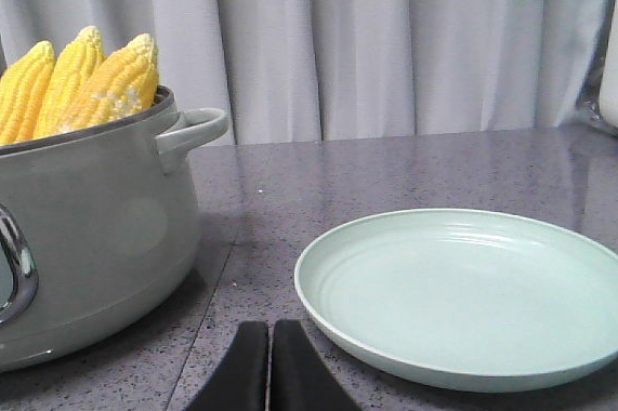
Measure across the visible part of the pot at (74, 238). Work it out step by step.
Actual span: about 11.8 cm
Edges: (43, 140), (105, 337)
Span in pixels = sqrt((105 - 43)^2 + (337 - 140)^2) = 207 px
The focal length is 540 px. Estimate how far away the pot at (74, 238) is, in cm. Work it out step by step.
Depth = focal length * actual span / span in pixels = 540 * 11.8 / 207 = 30.8 cm
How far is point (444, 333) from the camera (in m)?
0.307
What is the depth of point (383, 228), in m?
0.412
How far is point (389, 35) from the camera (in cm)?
69.1
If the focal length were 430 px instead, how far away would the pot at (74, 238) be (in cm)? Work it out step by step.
Depth = focal length * actual span / span in pixels = 430 * 11.8 / 207 = 24.5 cm
